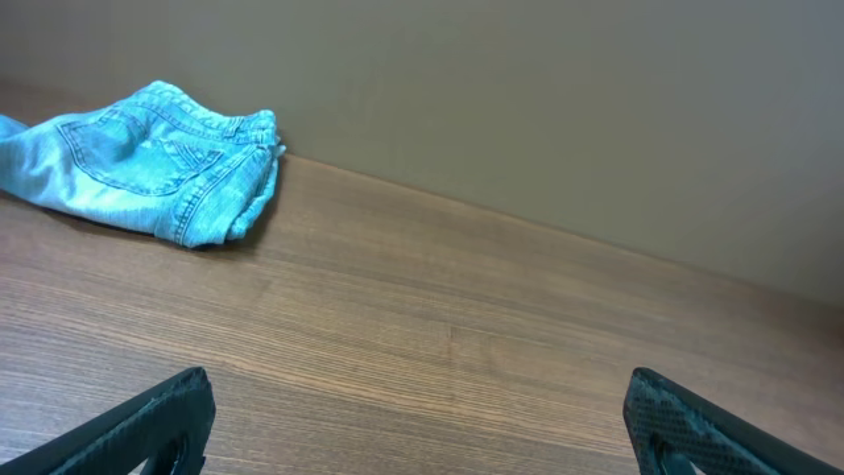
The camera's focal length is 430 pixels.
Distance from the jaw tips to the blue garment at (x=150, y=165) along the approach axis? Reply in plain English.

The forward distance from the fingertips along the gripper's pointing direction to the blue garment at (x=150, y=165) is 34.2 cm.

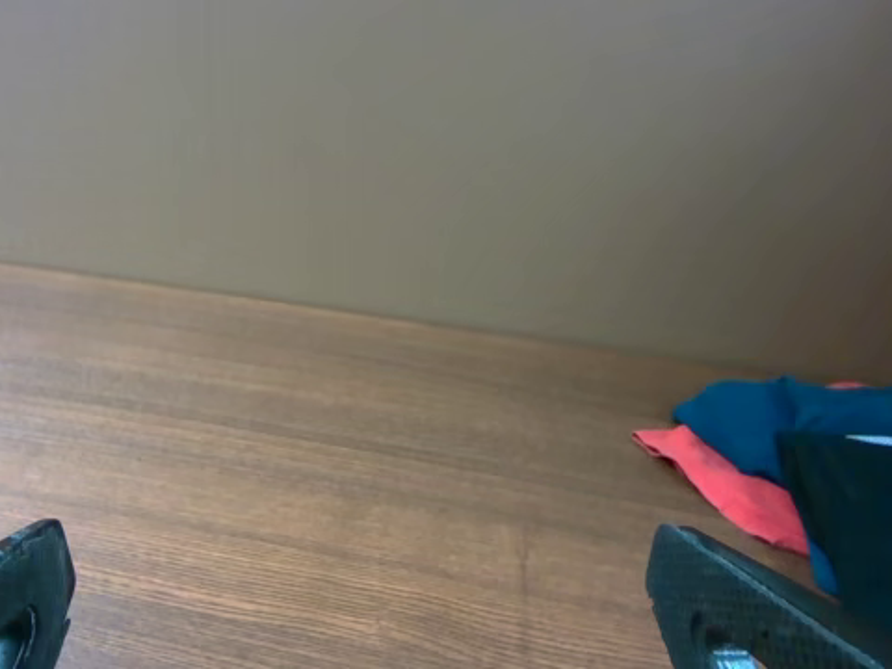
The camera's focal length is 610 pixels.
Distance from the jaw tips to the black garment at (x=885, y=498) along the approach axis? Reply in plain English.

The forward distance from the fingertips along the gripper's pointing direction to the black garment at (x=885, y=498) is 21.0 cm.

